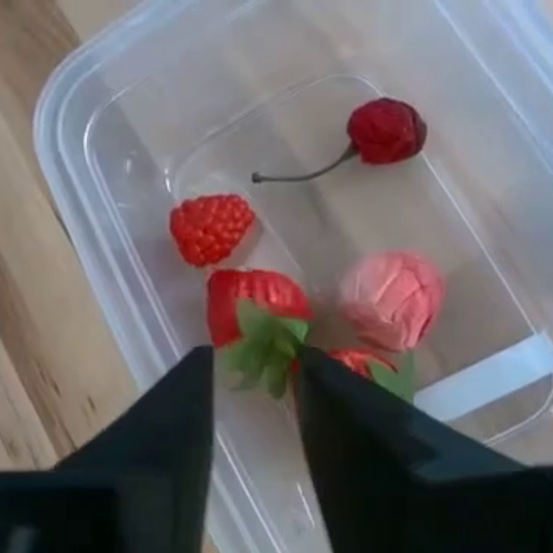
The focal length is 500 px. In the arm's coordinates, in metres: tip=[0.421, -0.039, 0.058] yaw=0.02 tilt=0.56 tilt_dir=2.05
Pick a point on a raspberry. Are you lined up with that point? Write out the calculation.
Raspberry: pixel (211, 228)
Where the gripper would land: (292, 360)
Offset right in the picture ~ -0.023 m
Offset up in the picture ~ 0.042 m
Picture right, in the arm's axes = (cos(yaw), sin(yaw)) = (cos(0.02), sin(0.02)) = (1.000, 0.020)
Picture up, in the arm's axes = (-sin(yaw), cos(yaw)) = (-0.020, 1.000)
Move = offset right * picture right + offset up * picture up = -0.023 * (1.000, 0.020) + 0.042 * (-0.020, 1.000) = (-0.024, 0.042) m
New position = tip + move = (0.421, -0.039) + (-0.024, 0.042) = (0.397, 0.003) m
Distance to move = sqrt((-0.024)**2 + 0.042**2) = 0.048 m
Lined up (within 0.02 m)? 0.048 >= 0.02, so no
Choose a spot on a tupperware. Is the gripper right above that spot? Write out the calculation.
Tupperware: pixel (113, 107)
Where the gripper would land: (292, 360)
Offset right in the picture ~ -0.046 m
Offset up in the picture ~ 0.074 m
Picture right, in the arm's axes = (cos(yaw), sin(yaw)) = (cos(0.02), sin(0.02)) = (1.000, 0.020)
Picture up, in the arm's axes = (-sin(yaw), cos(yaw)) = (-0.020, 1.000)
Move = offset right * picture right + offset up * picture up = -0.046 * (1.000, 0.020) + 0.074 * (-0.020, 1.000) = (-0.047, 0.073) m
New position = tip + move = (0.421, -0.039) + (-0.047, 0.073) = (0.374, 0.034) m
Distance to move = sqrt((-0.047)**2 + 0.073**2) = 0.087 m
Lined up (within 0.02 m)? 0.087 >= 0.02, so no
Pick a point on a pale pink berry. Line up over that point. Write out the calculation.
Pale pink berry: pixel (391, 298)
Where the gripper would land: (292, 360)
Offset right in the picture ~ 0.030 m
Offset up in the picture ~ 0.018 m
Picture right, in the arm's axes = (cos(yaw), sin(yaw)) = (cos(0.02), sin(0.02)) = (1.000, 0.020)
Picture up, in the arm's axes = (-sin(yaw), cos(yaw)) = (-0.020, 1.000)
Move = offset right * picture right + offset up * picture up = 0.030 * (1.000, 0.020) + 0.018 * (-0.020, 1.000) = (0.030, 0.019) m
New position = tip + move = (0.421, -0.039) + (0.030, 0.019) = (0.451, -0.020) m
Distance to move = sqrt(0.030**2 + 0.019**2) = 0.036 m
Lined up before moving (within 0.02 m)? 0.036 >= 0.02, so no
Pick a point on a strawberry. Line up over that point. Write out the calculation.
Strawberry: pixel (256, 310)
Where the gripper would land: (292, 360)
Offset right in the picture ~ -0.004 m
Offset up in the picture ~ 0.013 m
Picture right, in the arm's axes = (cos(yaw), sin(yaw)) = (cos(0.02), sin(0.02)) = (1.000, 0.020)
Picture up, in the arm's axes = (-sin(yaw), cos(yaw)) = (-0.020, 1.000)
Move = offset right * picture right + offset up * picture up = -0.004 * (1.000, 0.020) + 0.013 * (-0.020, 1.000) = (-0.004, 0.013) m
New position = tip + move = (0.421, -0.039) + (-0.004, 0.013) = (0.417, -0.026) m
Distance to move = sqrt((-0.004)**2 + 0.013**2) = 0.014 m
Lined up before moving (within 0.02 m)? 0.014 < 0.02, so yes
